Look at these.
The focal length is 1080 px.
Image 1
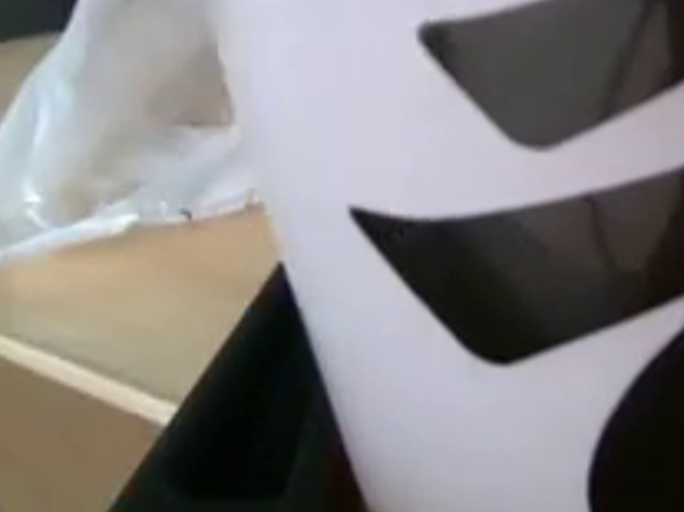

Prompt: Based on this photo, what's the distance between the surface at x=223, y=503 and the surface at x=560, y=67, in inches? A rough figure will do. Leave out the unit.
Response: 2

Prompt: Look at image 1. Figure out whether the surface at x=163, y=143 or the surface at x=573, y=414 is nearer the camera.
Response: surface at x=573, y=414

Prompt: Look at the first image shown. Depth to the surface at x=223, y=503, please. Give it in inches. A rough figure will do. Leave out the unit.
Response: 3

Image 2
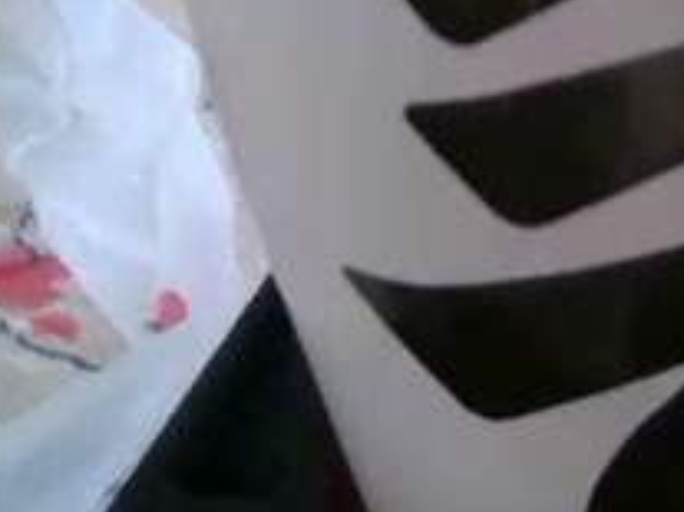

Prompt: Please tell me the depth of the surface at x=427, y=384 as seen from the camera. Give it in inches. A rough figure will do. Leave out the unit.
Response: 3

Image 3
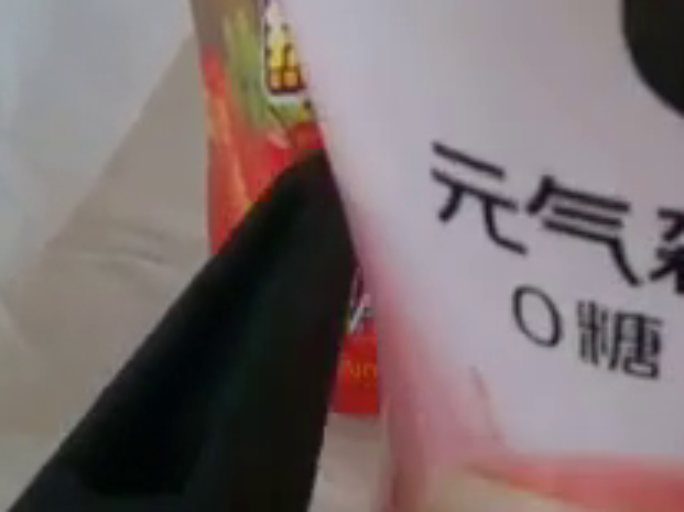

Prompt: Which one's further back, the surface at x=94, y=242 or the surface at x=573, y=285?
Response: surface at x=94, y=242

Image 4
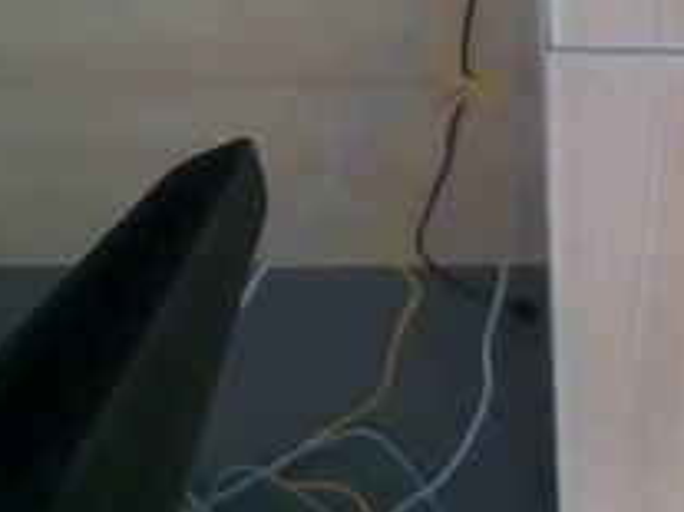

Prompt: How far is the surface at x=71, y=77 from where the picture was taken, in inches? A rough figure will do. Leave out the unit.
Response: 46

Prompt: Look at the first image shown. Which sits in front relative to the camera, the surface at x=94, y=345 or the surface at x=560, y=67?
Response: surface at x=560, y=67

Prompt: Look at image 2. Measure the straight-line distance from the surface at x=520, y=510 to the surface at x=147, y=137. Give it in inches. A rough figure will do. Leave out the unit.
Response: 15

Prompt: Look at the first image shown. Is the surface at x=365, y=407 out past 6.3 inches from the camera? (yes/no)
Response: no

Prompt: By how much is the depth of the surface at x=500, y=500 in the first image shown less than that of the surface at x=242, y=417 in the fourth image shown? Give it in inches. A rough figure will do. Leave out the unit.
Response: 47

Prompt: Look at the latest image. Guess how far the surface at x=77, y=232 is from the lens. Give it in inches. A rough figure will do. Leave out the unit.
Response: 54

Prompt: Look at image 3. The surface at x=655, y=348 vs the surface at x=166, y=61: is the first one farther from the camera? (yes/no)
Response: no

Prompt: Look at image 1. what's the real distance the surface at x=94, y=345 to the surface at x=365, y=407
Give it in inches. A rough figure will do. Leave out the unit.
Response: 18

